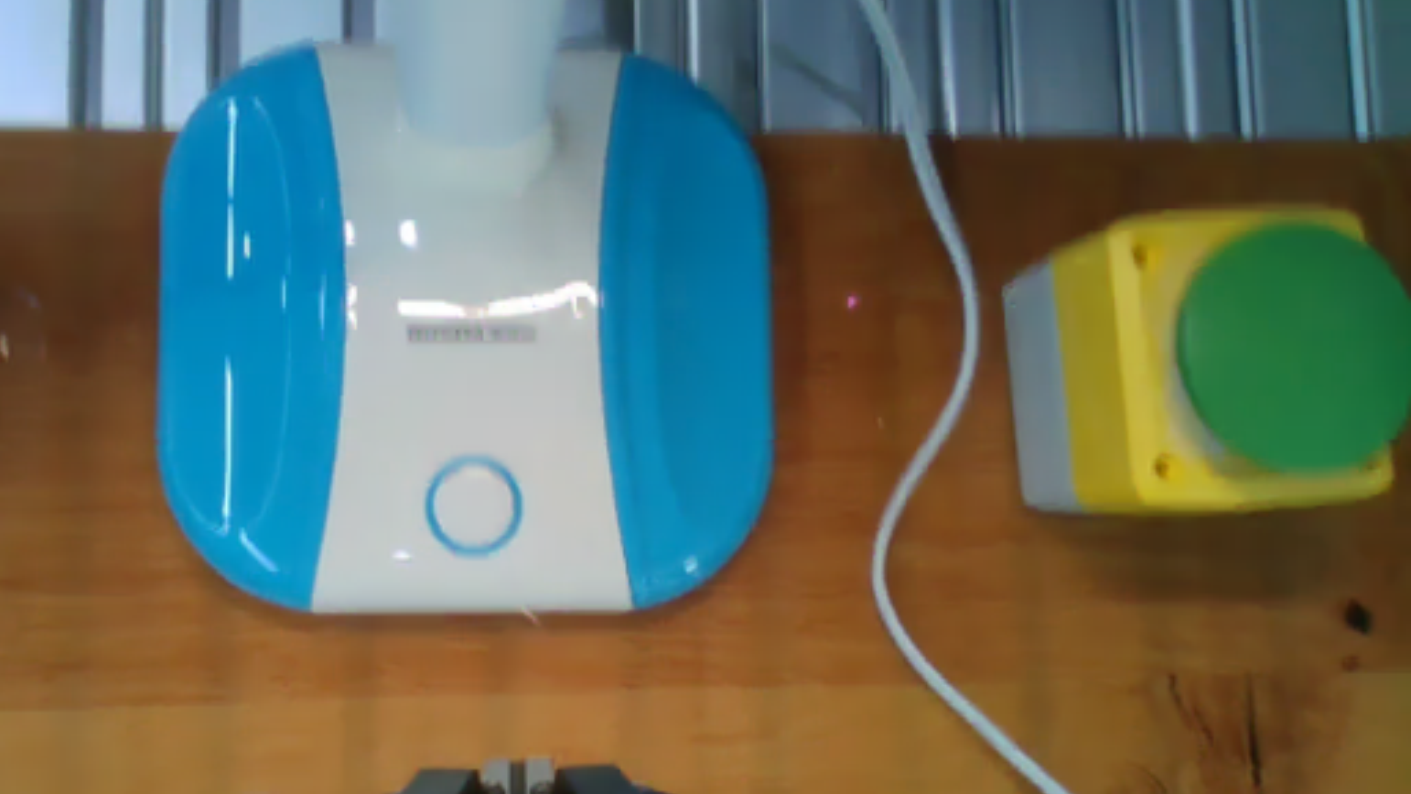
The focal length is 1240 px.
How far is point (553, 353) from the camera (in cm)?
33.3
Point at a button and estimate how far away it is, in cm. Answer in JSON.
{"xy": [473, 493], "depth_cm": 33.1}
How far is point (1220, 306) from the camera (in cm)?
29.8
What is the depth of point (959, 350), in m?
0.376
